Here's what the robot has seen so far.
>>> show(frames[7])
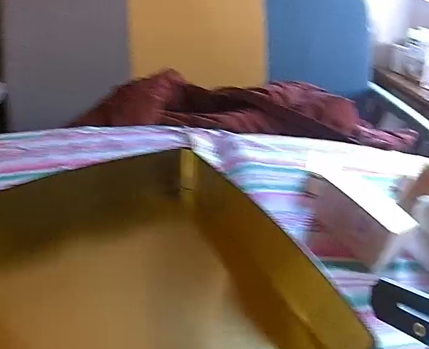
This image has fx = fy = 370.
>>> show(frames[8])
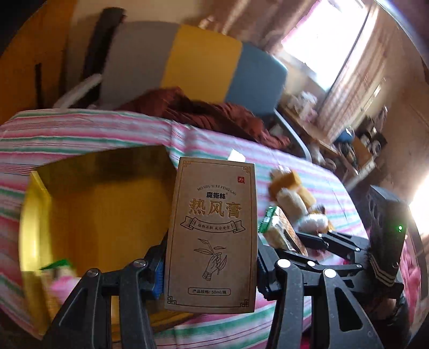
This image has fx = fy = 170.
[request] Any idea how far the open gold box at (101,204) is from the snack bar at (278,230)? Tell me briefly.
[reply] 10.7 inches or so.
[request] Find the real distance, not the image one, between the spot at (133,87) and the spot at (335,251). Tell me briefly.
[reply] I get 41.6 inches.
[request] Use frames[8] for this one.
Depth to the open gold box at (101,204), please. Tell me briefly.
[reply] 9.3 inches, roughly.
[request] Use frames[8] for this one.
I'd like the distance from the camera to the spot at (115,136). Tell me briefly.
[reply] Estimated at 13.5 inches.
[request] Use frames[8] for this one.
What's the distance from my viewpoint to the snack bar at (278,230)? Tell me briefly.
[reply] 6.7 inches, roughly.
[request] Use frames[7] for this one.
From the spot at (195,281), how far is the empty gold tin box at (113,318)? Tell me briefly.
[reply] 3.0 inches
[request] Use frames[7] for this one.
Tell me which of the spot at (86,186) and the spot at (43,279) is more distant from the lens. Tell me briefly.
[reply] The spot at (86,186) is the farther one.
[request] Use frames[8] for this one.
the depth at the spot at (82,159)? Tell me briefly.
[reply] Maybe 8.9 inches.
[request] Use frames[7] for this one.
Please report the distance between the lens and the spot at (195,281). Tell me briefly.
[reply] Close to 11.7 inches.
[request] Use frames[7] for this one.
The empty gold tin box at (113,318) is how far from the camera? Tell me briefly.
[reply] 10.0 inches.
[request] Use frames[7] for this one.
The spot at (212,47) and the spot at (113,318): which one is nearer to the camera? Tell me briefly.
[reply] It's the spot at (113,318).
